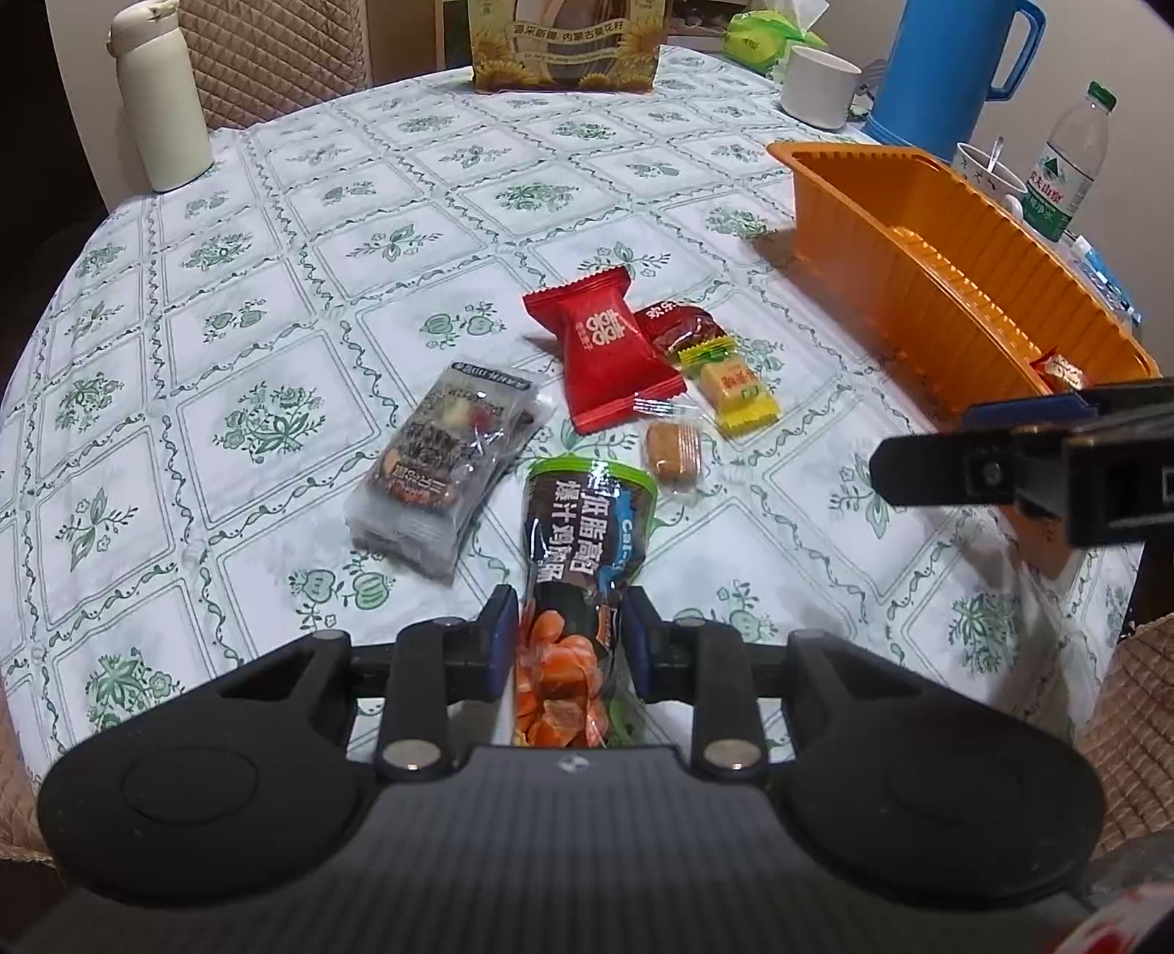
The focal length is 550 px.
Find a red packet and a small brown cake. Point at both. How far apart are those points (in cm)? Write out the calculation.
Red packet: at (604, 348), depth ≈ 21.7 cm
Small brown cake: at (672, 452), depth ≈ 20.5 cm
Offset in the image plane ≈ 4.9 cm
Depth offset = 21.7 − 20.5 = 1.2 cm
Distance = √(offset in the image plane² + depth offset²) = √(4.9² + 1.2²) = 5.0 cm
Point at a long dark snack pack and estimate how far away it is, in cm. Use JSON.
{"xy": [587, 529], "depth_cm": 15.5}
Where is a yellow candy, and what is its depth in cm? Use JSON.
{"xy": [734, 388], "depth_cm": 22.6}
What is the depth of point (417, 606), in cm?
17.6
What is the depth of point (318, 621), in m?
0.170
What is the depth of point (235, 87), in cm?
70.8
